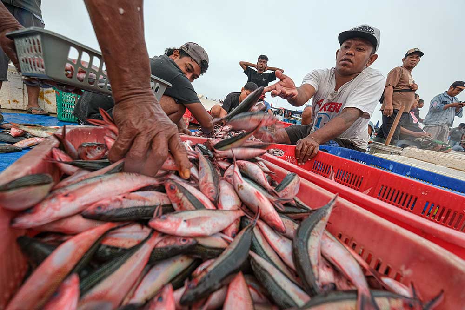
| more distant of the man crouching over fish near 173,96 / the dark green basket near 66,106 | the dark green basket |
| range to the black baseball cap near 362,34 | 1.2 m |
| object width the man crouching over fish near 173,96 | 0.5 m |
